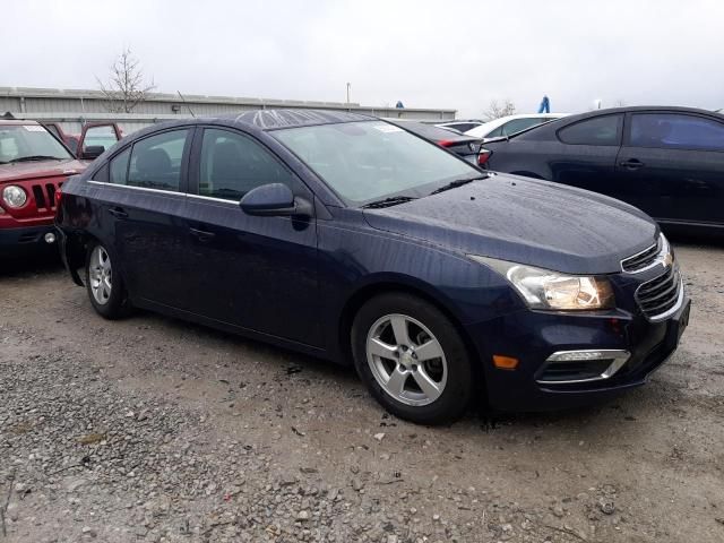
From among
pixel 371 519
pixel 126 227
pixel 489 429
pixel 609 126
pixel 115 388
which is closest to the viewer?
pixel 371 519

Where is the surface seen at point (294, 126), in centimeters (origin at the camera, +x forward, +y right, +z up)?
(409, -43, 92)

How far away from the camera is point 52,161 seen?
739 cm

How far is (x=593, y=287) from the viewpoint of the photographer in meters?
2.87

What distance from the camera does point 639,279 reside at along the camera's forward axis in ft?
9.84

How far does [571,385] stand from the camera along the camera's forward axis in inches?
114

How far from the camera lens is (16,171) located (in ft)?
21.8

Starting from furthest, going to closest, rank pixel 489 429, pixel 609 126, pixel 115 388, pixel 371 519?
pixel 609 126 → pixel 115 388 → pixel 489 429 → pixel 371 519

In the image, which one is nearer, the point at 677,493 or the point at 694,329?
the point at 677,493

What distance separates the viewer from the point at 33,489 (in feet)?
9.50

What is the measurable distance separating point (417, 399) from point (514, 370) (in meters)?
0.57

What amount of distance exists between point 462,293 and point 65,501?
6.47ft

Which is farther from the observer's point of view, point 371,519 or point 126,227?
point 126,227

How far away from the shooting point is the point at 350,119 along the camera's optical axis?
4.49m

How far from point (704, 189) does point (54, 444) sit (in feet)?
19.7

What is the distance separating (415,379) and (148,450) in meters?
1.36

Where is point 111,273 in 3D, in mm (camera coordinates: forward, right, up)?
(4910, -1908, -13)

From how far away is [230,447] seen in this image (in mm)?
3174

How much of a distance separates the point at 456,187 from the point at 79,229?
303 centimetres

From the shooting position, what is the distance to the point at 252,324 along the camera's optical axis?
391cm

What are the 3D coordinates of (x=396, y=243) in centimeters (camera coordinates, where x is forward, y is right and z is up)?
(319, 17, 14)

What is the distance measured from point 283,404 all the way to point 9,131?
228 inches

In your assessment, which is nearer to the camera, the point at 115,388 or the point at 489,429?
the point at 489,429
